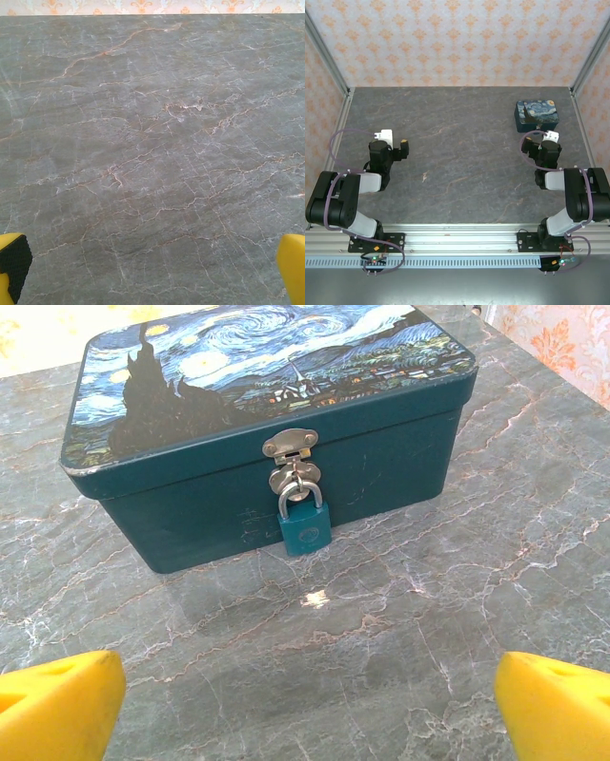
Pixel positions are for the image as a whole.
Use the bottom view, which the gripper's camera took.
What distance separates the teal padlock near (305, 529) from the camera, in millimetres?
Its depth is about 180 millimetres.
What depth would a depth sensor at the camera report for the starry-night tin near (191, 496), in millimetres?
The starry-night tin near (191, 496) sits about 158 millimetres away.
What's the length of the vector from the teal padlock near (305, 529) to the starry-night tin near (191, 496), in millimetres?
They're about 54 millimetres apart.
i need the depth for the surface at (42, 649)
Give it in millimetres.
The camera is 173 millimetres from the surface at (42, 649).
